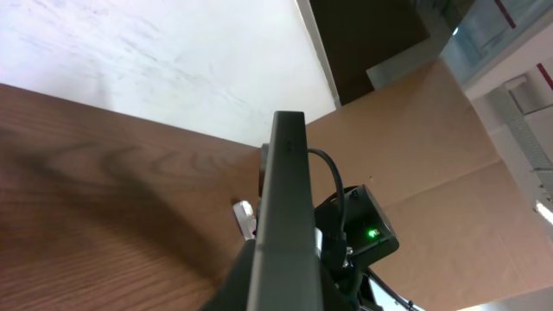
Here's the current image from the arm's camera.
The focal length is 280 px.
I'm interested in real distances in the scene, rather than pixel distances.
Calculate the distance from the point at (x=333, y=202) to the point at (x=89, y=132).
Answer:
about 38.0 centimetres
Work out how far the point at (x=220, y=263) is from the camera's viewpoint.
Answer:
about 59.0 centimetres
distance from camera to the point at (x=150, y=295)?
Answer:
about 39.8 centimetres
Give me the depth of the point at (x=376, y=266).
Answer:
about 100.3 centimetres
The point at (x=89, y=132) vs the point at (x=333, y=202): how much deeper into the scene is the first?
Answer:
about 13.7 centimetres
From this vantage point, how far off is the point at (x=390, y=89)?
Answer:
about 103.7 centimetres
